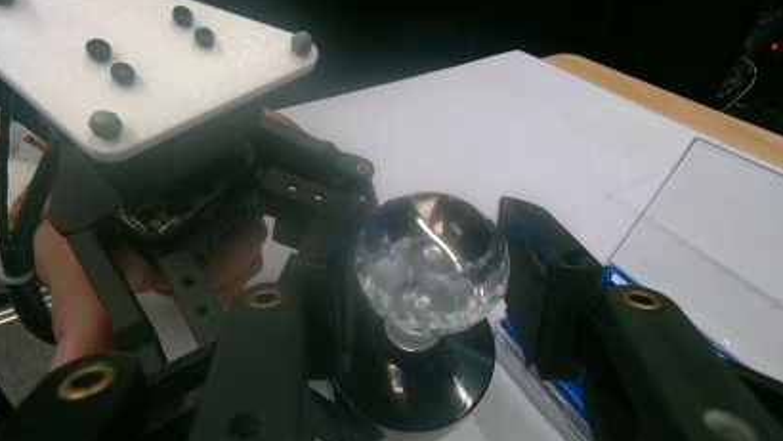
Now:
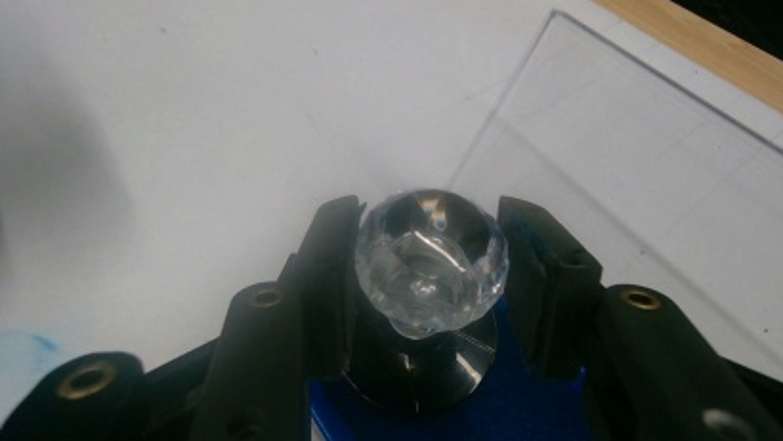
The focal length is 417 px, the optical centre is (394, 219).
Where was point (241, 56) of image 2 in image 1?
[440, 165]
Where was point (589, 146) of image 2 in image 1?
[712, 231]
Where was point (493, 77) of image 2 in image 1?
[625, 182]
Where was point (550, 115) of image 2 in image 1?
[676, 209]
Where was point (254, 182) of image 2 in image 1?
hidden
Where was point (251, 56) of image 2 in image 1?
[447, 166]
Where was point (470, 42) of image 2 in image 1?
[602, 159]
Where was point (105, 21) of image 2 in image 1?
[348, 144]
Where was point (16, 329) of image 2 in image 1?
hidden
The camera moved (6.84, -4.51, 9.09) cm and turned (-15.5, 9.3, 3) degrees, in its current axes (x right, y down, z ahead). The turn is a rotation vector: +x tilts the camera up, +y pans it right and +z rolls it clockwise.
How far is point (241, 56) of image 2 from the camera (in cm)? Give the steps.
In image 1: (440, 165)
Lens distortion: small
Corrected for the turn = (440, 165) rotated by (15.5, -9.3, -3) degrees = (366, 43)
Parallax in x = 366 - 241 = 125 px
Pixels from centre = 366 - 394 = -28 px
Depth = (focal length * move right - pixels from centre * move ahead) / parallax = (417 * 6.84 - (-28) * 9.09) / 125 = (2852.28 - (-254.52)) / 125 = 3106.8 / 125 = 24.9 cm
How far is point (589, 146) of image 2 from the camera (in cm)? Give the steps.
In image 1: (712, 231)
Lens distortion: small
Corrected for the turn = (712, 231) rotated by (15.5, -9.3, -3) degrees = (621, 107)
Parallax in y = 107 - 146 = -39 px
Pixels from centre = 107 - 219 = -112 px
Depth = (focal length * move down - pixels from centre * move ahead) / parallax = (417 * (-4.51) - (-112) * 9.09) / (-39) = (-1880.67 - (-1018.08)) / (-39) = -862.59 / (-39) = 22.1 cm
